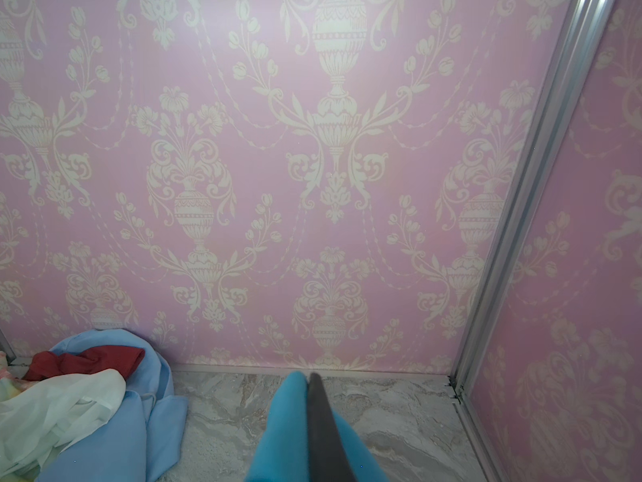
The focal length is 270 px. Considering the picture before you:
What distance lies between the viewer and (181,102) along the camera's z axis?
438mm

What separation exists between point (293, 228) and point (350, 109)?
0.23m

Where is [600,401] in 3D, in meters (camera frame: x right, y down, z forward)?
(0.368, 0.199, 0.392)

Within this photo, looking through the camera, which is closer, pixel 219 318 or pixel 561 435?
pixel 561 435

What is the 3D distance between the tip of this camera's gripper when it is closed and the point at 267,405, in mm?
601

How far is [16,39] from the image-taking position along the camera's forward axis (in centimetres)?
39.5

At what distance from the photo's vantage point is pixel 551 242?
0.47 meters

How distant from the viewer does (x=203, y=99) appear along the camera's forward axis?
1.433 ft

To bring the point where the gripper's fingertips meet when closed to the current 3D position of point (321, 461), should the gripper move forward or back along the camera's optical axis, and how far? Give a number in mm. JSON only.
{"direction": "back", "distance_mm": 32}

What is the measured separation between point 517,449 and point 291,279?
516 mm

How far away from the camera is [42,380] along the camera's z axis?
485 millimetres

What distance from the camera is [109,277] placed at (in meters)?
0.59

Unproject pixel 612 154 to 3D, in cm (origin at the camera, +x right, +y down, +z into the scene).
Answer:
(37.3, -10.4, 37.4)

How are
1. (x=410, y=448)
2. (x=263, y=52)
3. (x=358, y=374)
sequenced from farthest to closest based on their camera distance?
1. (x=358, y=374)
2. (x=410, y=448)
3. (x=263, y=52)

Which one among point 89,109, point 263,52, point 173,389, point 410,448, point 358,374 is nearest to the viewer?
point 263,52

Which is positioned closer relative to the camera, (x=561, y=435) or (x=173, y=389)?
(x=561, y=435)

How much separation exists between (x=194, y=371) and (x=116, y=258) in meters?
0.32

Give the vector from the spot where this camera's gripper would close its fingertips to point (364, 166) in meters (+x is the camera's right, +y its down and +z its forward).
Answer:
(0.083, -0.173, 0.392)

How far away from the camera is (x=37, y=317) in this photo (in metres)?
0.64

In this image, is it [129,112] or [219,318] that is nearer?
[129,112]

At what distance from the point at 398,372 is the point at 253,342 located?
369 mm

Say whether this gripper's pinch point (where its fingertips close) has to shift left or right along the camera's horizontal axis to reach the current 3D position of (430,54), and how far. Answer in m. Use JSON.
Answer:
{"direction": "right", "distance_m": 0.171}

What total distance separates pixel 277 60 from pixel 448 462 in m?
0.73

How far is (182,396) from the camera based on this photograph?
570mm

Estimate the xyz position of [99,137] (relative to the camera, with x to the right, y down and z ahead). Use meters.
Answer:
(-0.406, -0.176, 0.461)

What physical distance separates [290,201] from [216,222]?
158mm

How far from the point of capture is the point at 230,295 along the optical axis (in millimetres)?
609
